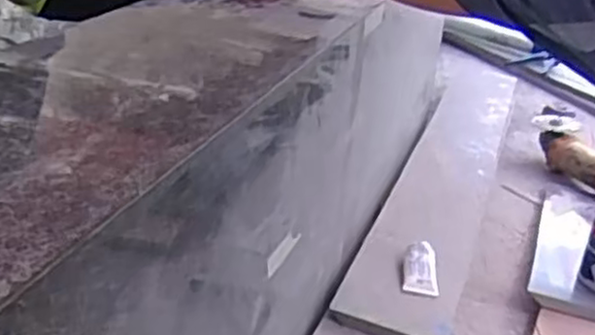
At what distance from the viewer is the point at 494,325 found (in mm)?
1031

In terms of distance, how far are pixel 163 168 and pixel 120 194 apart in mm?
39

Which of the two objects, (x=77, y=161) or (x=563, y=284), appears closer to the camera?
(x=77, y=161)

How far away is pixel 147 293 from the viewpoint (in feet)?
1.387

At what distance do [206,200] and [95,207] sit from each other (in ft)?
0.374

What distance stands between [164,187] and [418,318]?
21.75 inches

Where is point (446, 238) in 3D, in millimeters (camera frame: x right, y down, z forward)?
(223, 106, 1072)

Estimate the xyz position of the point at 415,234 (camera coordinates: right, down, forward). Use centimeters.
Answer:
(17.5, 9.9, 106.5)

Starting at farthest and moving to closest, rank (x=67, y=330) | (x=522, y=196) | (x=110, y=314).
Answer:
(x=522, y=196)
(x=110, y=314)
(x=67, y=330)

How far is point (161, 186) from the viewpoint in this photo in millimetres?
405

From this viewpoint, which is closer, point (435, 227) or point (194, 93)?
point (194, 93)

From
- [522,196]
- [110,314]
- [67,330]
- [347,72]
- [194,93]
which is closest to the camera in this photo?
[67,330]

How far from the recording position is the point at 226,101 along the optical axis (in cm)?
52.6

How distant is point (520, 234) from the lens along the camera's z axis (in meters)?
1.291

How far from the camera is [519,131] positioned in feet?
5.560

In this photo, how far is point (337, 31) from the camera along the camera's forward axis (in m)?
0.741

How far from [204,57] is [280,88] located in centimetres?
8.4

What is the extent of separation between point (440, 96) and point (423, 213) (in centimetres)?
53.9

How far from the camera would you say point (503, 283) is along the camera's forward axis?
1.132 m

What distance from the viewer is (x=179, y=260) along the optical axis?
1.494 feet

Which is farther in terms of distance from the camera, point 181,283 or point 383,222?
point 383,222

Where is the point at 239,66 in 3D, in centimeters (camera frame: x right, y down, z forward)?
(-4.8, -8.4, 61.4)

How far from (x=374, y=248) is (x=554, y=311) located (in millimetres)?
289
